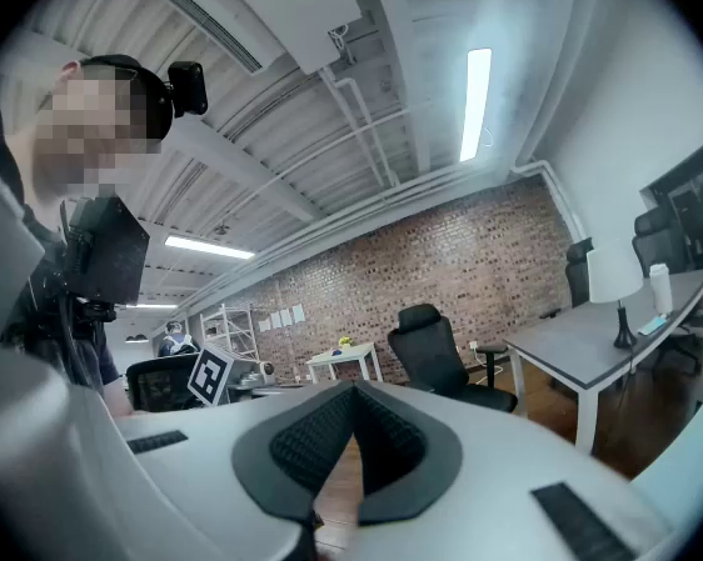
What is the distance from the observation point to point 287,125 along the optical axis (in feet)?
4.613

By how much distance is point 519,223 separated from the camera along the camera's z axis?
201.4 cm

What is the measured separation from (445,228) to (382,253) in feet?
3.192

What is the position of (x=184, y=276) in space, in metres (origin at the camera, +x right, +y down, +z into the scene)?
(-3.615, -0.094, 3.305)

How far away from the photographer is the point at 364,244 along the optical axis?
9.283 ft

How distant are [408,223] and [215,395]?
280.7cm

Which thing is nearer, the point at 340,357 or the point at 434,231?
the point at 340,357

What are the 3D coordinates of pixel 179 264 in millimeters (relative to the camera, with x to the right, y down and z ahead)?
(-3337, -328, 2912)

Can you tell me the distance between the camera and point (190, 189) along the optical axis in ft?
5.348

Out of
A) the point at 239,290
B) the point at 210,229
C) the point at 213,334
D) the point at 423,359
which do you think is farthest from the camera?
the point at 239,290

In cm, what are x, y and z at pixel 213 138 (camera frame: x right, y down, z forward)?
(-116.4, -120.5, 115.2)

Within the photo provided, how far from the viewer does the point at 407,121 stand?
155.0 centimetres

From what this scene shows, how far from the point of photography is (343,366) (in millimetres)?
2738

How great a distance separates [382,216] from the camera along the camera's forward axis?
273.7cm

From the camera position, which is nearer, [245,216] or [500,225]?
[500,225]

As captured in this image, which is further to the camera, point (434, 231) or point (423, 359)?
point (434, 231)

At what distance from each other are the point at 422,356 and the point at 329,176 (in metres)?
2.289

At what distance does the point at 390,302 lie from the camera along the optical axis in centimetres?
259.2

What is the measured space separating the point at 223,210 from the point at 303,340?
7.649ft

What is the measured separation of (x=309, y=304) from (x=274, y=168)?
2067 mm

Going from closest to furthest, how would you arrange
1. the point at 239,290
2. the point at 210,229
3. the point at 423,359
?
the point at 423,359
the point at 210,229
the point at 239,290

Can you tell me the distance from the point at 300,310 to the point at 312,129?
258.4 centimetres

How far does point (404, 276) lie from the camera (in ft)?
8.390
